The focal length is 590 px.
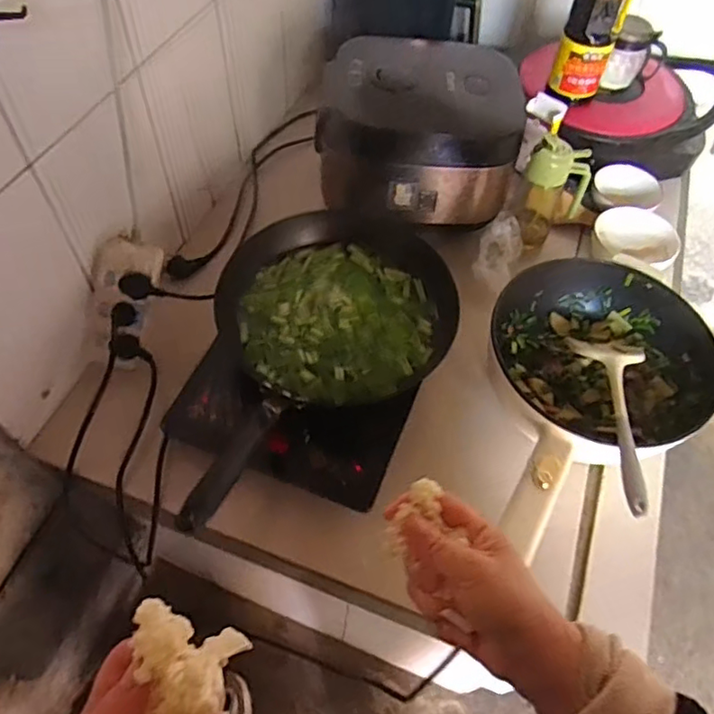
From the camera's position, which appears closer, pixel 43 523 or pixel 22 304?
pixel 22 304

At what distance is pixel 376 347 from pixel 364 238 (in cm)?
20.8

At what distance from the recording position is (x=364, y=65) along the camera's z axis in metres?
0.882

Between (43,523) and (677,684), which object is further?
(677,684)

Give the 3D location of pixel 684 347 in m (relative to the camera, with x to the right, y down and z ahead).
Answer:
(0.424, -0.012, 0.764)

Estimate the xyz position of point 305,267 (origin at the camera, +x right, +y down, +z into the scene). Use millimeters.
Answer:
(-71, -124, 814)

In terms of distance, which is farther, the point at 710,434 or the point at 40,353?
the point at 710,434

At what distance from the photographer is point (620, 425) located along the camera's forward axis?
0.649m

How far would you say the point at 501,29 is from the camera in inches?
51.02

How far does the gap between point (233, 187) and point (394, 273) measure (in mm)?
393

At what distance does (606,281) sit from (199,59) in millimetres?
654

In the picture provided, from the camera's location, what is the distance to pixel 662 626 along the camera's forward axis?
128.0 cm

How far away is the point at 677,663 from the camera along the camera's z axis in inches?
48.95

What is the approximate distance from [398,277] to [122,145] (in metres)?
0.381

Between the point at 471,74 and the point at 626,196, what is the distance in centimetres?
34.9

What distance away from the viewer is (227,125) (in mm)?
976

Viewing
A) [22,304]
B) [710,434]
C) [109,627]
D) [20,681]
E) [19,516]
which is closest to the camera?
[22,304]

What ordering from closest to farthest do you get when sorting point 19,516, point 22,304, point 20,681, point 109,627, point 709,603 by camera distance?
point 22,304
point 19,516
point 20,681
point 109,627
point 709,603

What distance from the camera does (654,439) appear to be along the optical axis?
72.9cm

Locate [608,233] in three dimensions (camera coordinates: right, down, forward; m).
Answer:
(0.403, -0.198, 0.946)

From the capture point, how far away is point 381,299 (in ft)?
2.586

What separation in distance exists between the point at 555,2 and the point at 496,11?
0.133m

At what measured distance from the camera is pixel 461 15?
1.259 m
